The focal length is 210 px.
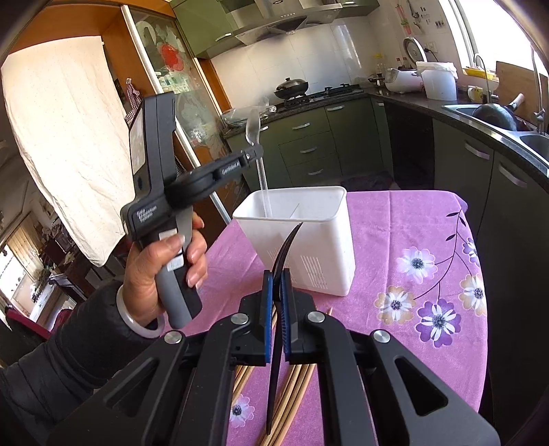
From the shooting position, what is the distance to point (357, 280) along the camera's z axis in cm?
31.3

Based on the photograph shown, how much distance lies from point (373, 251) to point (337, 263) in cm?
13.7

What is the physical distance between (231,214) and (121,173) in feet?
2.879

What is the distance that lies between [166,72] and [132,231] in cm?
155.4

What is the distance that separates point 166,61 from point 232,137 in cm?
89.1

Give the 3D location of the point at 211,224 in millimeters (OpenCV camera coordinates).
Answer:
(-476, -12, 1613)

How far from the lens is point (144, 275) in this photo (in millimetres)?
154

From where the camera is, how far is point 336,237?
0.221 metres

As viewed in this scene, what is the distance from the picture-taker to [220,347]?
0.210 ft

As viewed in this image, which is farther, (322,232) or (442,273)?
(442,273)

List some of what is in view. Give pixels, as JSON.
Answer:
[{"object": "black padded sleeve", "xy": [65, 357]}, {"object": "pale translucent bangle", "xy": [137, 321]}]

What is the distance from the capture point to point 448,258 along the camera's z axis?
25.8 centimetres

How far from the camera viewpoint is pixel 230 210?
1.617 metres

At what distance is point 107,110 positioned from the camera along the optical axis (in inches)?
34.49

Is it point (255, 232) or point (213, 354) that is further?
point (255, 232)

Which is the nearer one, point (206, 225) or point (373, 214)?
point (373, 214)

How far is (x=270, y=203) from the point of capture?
311 mm

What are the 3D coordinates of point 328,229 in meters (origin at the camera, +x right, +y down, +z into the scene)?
(0.058, 0.003, 0.213)
